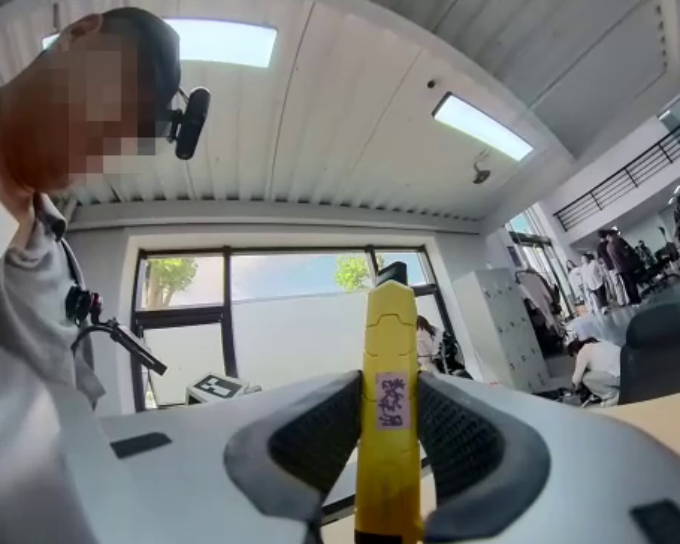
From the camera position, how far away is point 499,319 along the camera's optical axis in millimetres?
2253

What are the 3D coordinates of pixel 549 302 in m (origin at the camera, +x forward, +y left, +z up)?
(2.804, -3.491, -0.564)

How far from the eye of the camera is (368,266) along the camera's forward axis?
2960 mm

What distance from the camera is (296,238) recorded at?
2580mm

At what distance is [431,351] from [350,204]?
6.129ft

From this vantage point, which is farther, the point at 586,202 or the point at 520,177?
the point at 586,202

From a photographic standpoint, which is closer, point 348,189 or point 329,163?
point 329,163

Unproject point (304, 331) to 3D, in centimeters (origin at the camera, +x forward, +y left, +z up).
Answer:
(242.4, 39.1, -62.6)

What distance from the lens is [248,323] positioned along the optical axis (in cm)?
229.5

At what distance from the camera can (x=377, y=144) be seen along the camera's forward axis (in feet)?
6.030

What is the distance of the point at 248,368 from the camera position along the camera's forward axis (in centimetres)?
212.0

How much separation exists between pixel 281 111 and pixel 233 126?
14.85 inches

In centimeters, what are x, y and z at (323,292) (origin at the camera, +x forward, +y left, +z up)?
(265.8, 19.3, -23.4)

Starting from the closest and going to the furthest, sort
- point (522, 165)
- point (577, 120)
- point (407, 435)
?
point (407, 435), point (577, 120), point (522, 165)

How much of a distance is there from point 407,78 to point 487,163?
1569 millimetres

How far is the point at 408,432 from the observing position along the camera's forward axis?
9.2 centimetres

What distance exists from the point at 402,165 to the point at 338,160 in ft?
2.203

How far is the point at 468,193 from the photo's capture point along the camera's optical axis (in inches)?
106.52

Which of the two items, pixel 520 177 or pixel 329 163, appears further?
pixel 520 177

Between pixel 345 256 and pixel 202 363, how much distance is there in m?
1.993

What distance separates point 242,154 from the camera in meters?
1.757

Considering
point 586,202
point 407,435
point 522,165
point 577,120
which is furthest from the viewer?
point 586,202

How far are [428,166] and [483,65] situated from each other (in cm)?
114.4
